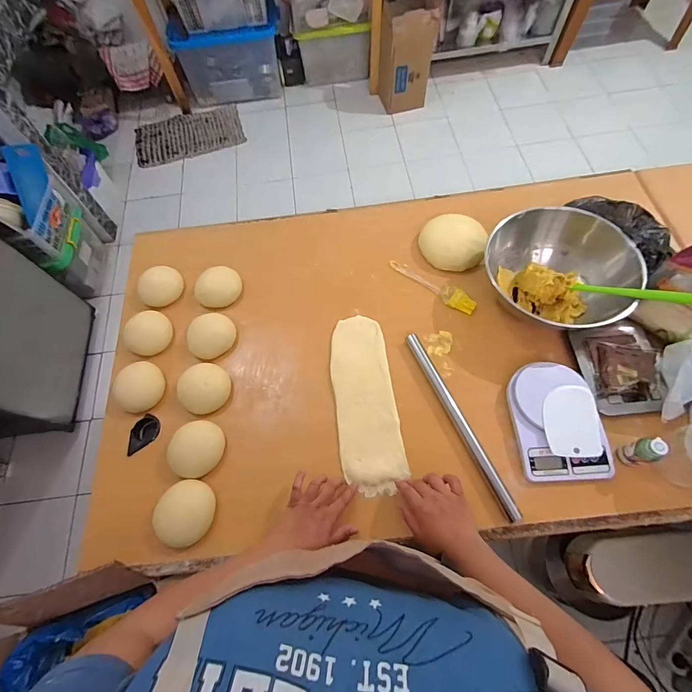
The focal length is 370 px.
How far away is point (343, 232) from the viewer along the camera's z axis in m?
0.868

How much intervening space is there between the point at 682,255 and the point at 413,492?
578 mm

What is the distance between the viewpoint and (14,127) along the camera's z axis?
130.6 cm

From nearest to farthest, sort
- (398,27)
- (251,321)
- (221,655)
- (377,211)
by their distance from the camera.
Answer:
(221,655)
(251,321)
(377,211)
(398,27)

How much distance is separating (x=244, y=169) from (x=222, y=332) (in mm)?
1589

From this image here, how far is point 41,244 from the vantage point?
137.3 centimetres

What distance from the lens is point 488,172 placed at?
6.701 feet

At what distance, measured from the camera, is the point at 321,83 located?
2.266 m

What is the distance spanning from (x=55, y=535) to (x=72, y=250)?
1.105 meters

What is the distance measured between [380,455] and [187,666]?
1.521 feet

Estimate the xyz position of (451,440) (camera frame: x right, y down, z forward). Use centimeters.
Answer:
(18.1, 16.4, 64.8)

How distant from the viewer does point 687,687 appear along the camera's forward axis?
3.354 ft

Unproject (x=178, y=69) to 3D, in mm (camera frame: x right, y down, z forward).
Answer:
(-937, -1543, 2079)

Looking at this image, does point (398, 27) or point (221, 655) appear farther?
point (398, 27)

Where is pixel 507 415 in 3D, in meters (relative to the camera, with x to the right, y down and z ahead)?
(0.283, 0.124, 0.665)

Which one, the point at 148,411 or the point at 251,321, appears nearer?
the point at 148,411

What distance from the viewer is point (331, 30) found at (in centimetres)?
203.7

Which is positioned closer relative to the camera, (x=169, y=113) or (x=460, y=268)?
(x=460, y=268)

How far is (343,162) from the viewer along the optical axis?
6.460ft

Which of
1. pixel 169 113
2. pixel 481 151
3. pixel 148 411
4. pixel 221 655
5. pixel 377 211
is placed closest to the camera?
pixel 221 655

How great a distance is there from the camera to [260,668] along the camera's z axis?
8.18 inches

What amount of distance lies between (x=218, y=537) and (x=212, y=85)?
2431 mm

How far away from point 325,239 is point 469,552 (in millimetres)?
676
